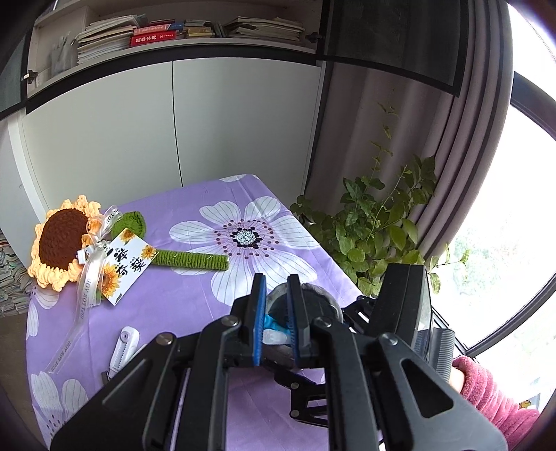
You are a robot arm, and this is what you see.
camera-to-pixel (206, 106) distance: 53.7 cm.
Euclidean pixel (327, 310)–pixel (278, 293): 4.4 cm.
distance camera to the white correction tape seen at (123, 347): 17.5 cm.
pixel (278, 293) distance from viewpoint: 17.2 cm.
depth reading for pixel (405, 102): 47.9 cm.
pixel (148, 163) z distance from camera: 54.7 cm.
